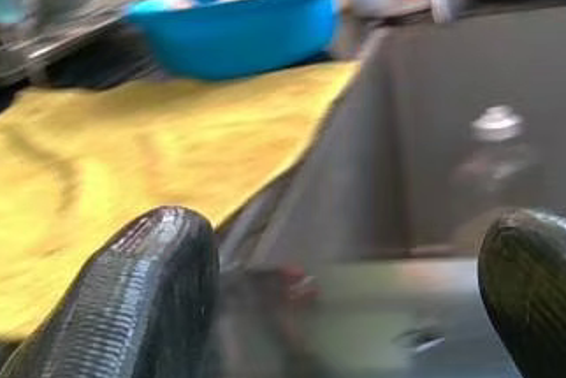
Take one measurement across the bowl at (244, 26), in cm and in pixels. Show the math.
Physical size ≈ 12.8 cm
Opposite edges: (147, 42), (335, 12)
Apparent size = sqrt((335 - 147)^2 + (42 - 12)^2) = 190 px
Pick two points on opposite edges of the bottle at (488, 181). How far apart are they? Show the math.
Physical size ≈ 6.5 cm
Opposite edges: (452, 181), (540, 181)
Apparent size = 540 - 452 = 88 px
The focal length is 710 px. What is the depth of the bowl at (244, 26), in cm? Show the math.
Distance from the camera = focal length * physical size / apparent size = 710 * 12.8 / 190 = 47.8 cm
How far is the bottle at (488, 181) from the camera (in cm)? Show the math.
Distance from the camera = focal length * physical size / apparent size = 710 * 6.5 / 88 = 52.4 cm
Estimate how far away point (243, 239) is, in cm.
26.3
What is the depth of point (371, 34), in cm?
55.5
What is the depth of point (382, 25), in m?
0.58
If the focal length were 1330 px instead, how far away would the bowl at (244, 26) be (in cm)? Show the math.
Distance from the camera = focal length * physical size / apparent size = 1330 * 12.8 / 190 = 89.6 cm
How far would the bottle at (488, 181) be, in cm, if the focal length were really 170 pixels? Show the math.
Distance from the camera = focal length * physical size / apparent size = 170 * 6.5 / 88 = 12.6 cm
